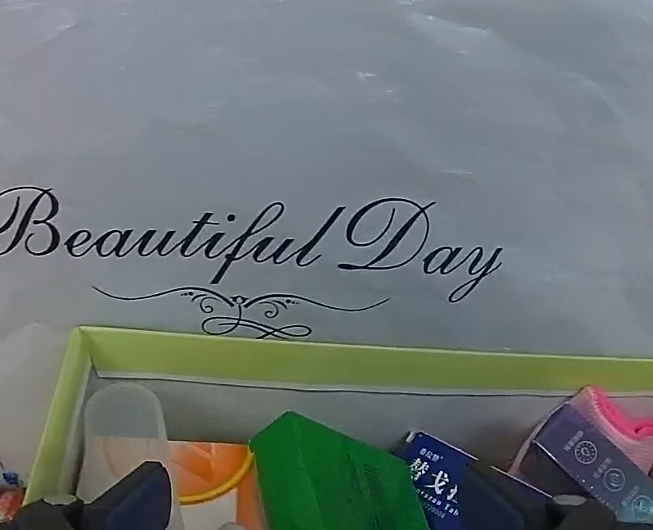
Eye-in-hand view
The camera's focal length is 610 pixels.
Operator: Roughly how far is pixel (473, 405) from pixel (250, 311) in the actual scene? Roughly is fine.
Robot: 9 centimeters
Operator: Quick one: pixel (187, 288) or pixel (45, 493), which is farther out from the camera?
Robot: Pixel (187, 288)
Operator: What's the camera depth reading for pixel (250, 311)? Roughly is fine.
Robot: 20 centimeters
Operator: For this image, determine the depth of pixel (220, 213). Roughly is fine.
Robot: 18 centimeters
Operator: Of pixel (289, 139) and pixel (473, 405), which lies nearer to the camera?
Robot: Pixel (289, 139)
Operator: Tell me the distance between pixel (220, 213) and pixel (45, 493). Roughly is fine.
Robot: 10 centimeters
Operator: How far away from the viewer does pixel (180, 496) sit? Roughly is fine.
Robot: 18 centimeters
Operator: distance pixel (187, 288) and pixel (180, 496)
Roughly is fine.
Robot: 7 centimeters
